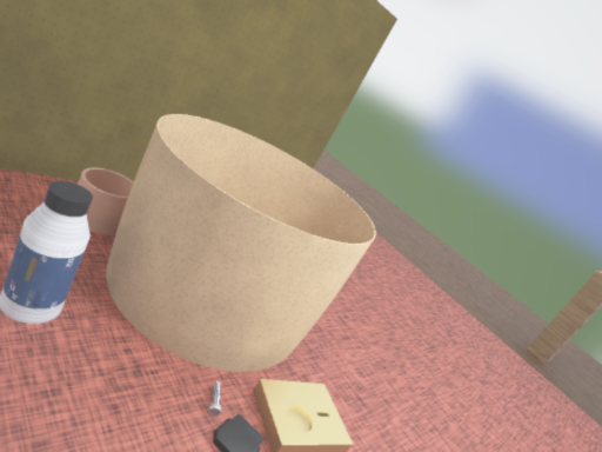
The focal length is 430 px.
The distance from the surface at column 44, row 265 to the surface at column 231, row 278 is 13.8 centimeters.
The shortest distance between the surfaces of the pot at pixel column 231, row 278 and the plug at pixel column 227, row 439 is 5.1 centimeters.
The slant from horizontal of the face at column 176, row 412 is 0 degrees.
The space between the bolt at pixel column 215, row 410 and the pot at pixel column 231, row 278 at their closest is 2.2 centimeters.
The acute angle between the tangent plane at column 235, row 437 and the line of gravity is 90 degrees.
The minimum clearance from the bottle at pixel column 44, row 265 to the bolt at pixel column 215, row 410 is 14.3 centimeters.
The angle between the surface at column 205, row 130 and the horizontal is 90 degrees.
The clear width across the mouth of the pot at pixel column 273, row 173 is 24.2 centimeters.
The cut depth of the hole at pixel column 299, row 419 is 0.4 centimeters.
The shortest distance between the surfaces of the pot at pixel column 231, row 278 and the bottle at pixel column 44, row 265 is 4.0 centimeters.
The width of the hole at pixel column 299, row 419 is 2.6 centimeters.
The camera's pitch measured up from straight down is 71 degrees.
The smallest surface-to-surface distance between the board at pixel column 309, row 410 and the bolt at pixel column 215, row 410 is 3.6 centimeters.
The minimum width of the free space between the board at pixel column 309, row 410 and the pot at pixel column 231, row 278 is 2.0 centimeters.
